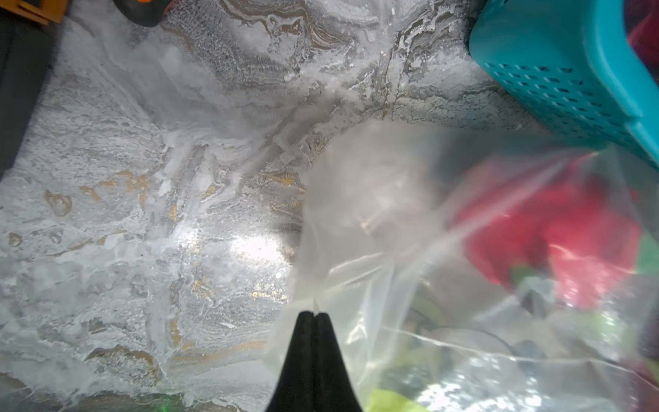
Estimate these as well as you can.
farther item, pixel <188, 42> vs pixel <350, 38>	Pixel <350, 38>.
pixel <297, 98> distance from viewpoint	16.7 cm.
pixel <308, 161> distance to camera	18.2 cm.
pixel <23, 280> camera distance	15.3 cm.
pixel <261, 5> z-depth	14.5 cm.
